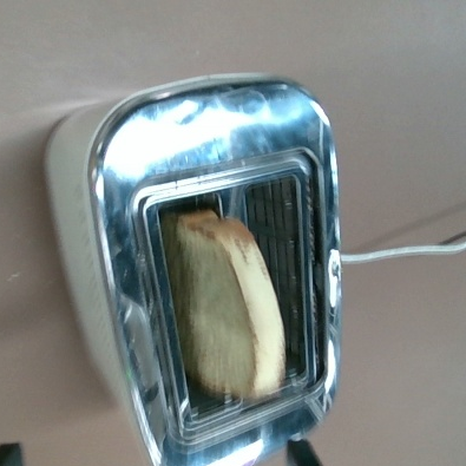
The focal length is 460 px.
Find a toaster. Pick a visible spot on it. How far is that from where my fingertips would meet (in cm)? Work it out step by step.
Where the fingertips would meet: at (155, 451), depth ≈ 16.4 cm
Toaster: at (214, 144), depth ≈ 23.3 cm
Forward = object depth - fingertip depth = 23.3 - 16.4 = 6.9 cm
Right of the fingertips ≈ 2.5 cm
Down from the fingertips ≈ -13.1 cm
Total distance = sqrt(forward^2 + right^2 + down^2) = sqrt(6.9^2 + 2.5^2 + (-13.1)^2) = 15.0 cm
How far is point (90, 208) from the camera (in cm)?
22.3
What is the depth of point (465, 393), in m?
0.706
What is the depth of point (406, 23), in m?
0.476
